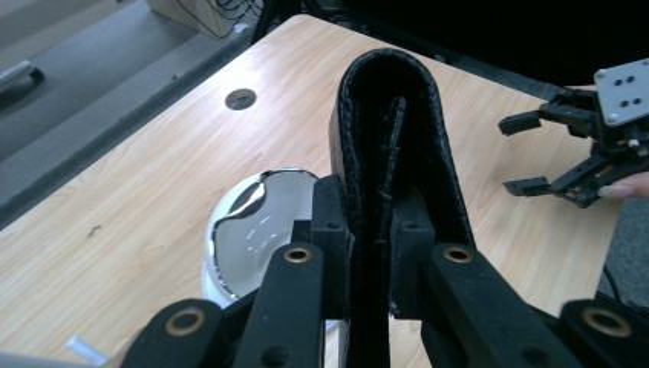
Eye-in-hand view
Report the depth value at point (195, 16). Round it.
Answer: From the lens, point (195, 16) is about 158 centimeters away.
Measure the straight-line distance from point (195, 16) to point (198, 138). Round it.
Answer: From point (195, 16) to point (198, 138) it is 139 centimeters.
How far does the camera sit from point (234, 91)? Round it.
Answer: Point (234, 91) appears at a camera distance of 53 centimeters.
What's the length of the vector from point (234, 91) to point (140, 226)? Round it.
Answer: Point (140, 226) lies at a distance from point (234, 91) of about 25 centimeters.
